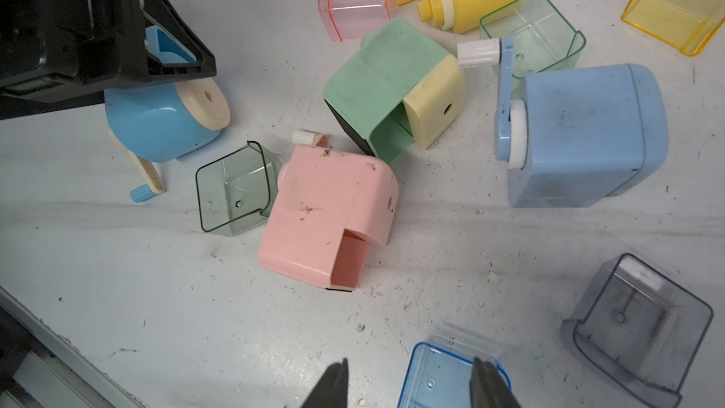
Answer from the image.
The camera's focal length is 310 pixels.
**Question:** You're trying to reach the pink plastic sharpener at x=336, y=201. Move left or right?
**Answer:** Left, no doubt.

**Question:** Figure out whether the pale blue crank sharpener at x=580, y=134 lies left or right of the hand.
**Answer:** right

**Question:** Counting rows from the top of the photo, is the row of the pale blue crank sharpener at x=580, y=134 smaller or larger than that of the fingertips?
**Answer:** The row number is smaller for the pale blue crank sharpener at x=580, y=134.

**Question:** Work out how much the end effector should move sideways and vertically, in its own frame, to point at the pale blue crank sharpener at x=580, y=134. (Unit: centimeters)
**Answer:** Shift 7.9 cm right and 4.7 cm up.

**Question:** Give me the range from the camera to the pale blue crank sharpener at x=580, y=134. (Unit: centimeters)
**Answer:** Its depth is about 14.9 cm.

